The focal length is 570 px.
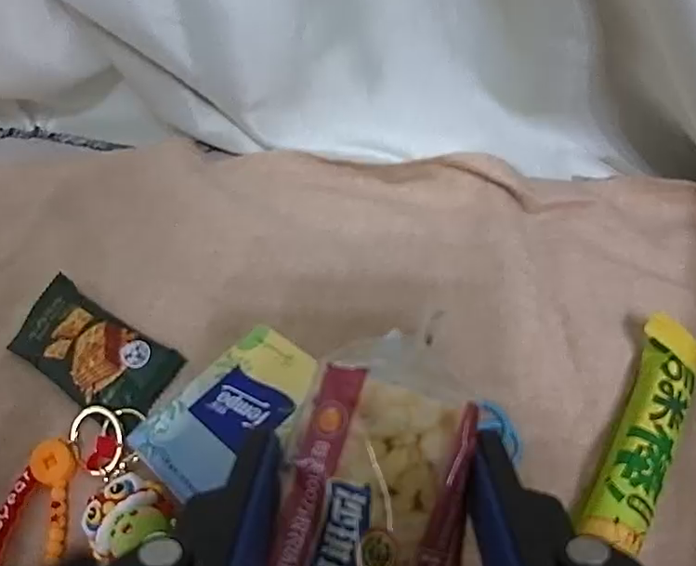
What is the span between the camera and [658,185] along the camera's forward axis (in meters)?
0.281

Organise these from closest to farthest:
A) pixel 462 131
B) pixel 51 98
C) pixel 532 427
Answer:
pixel 532 427 → pixel 462 131 → pixel 51 98

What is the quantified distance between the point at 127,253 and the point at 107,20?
0.452 feet

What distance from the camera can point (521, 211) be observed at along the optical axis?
0.284 meters

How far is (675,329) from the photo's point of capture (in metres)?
0.202

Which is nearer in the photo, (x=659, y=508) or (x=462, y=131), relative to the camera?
(x=659, y=508)

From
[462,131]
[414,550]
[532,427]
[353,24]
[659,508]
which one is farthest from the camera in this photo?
[462,131]

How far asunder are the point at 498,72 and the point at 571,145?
0.065m

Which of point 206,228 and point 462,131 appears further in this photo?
point 462,131

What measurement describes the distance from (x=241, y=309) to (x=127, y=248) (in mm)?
88

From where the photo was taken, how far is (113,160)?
366 millimetres

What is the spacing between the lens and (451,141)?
34.3 cm

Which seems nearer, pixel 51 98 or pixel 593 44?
pixel 593 44

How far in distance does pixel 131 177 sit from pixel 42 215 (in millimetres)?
66

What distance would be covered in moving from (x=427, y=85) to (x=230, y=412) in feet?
0.750

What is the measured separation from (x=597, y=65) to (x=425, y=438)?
26.2cm

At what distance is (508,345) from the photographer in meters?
0.235

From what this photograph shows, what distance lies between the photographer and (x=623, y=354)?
0.726ft

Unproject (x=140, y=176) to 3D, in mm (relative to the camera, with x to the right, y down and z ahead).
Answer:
(-134, -69, 346)

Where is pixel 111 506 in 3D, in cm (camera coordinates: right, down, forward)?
(-8.5, 7.9, 18.0)

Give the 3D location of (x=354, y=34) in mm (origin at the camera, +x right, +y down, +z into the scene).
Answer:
(3, -143, 306)

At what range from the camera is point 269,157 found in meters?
0.342

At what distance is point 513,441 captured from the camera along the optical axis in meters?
0.205
